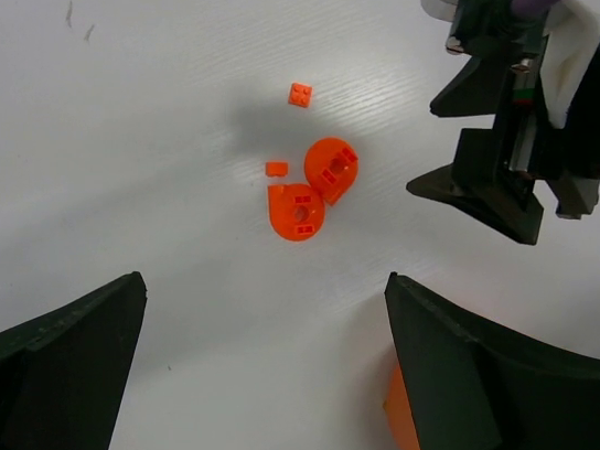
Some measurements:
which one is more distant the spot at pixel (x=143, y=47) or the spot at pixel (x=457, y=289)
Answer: The spot at pixel (x=457, y=289) is the more distant one.
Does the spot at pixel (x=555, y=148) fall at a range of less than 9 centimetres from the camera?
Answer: No.
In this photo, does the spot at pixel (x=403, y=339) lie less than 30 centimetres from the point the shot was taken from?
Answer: Yes.
